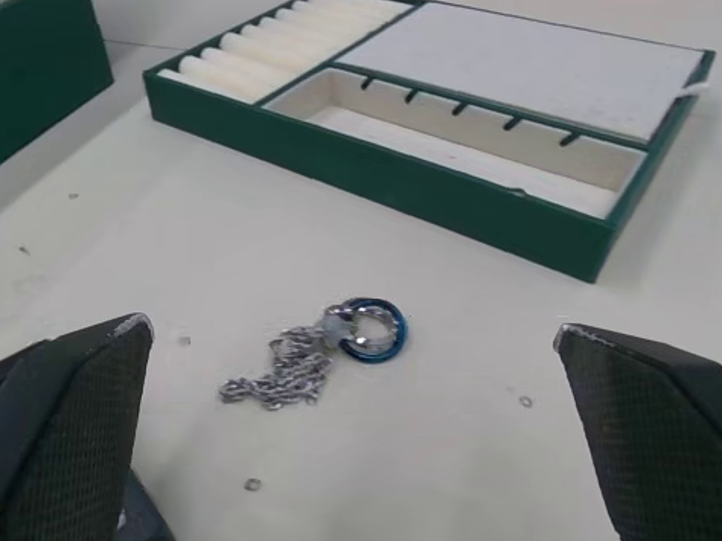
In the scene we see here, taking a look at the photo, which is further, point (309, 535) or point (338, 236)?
point (338, 236)

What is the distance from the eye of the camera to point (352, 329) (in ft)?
0.584

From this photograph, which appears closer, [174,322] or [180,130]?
[174,322]

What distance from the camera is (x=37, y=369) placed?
0.228ft

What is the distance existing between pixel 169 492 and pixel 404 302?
9.1 cm

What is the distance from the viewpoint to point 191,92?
0.859 ft

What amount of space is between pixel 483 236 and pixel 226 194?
0.334 feet

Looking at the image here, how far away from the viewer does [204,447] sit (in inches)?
5.93

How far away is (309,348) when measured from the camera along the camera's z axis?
17.2 cm

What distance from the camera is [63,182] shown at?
0.801 ft

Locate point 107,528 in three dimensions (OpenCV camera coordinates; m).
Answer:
(-0.034, 0.035, 0.077)

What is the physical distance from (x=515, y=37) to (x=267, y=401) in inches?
9.10

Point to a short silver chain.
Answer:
[308,355]

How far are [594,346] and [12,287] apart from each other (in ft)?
0.605

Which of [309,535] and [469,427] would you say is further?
[469,427]

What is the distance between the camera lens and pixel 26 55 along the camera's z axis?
0.255 metres

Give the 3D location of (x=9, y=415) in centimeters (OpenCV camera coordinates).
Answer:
(-3.8, 1.6, 6.1)

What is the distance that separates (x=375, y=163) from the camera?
226 mm
